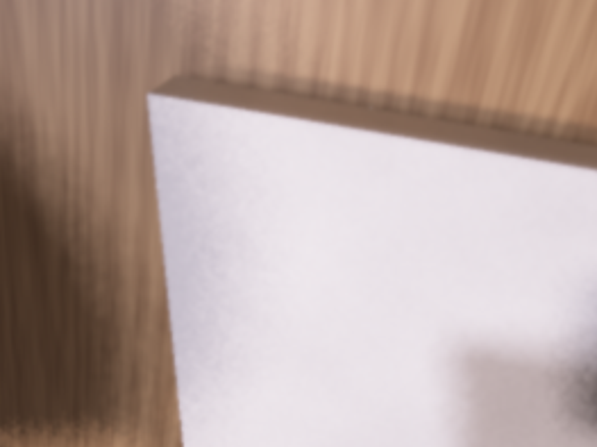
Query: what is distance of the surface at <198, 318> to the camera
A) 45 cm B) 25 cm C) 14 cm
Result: C)
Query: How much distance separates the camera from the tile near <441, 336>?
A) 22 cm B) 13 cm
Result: B)
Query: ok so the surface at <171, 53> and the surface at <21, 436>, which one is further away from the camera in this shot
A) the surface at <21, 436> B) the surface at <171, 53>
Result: A)
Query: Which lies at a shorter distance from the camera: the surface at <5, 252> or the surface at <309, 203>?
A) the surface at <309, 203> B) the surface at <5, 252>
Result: A)
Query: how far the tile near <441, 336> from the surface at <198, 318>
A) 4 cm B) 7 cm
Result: A)
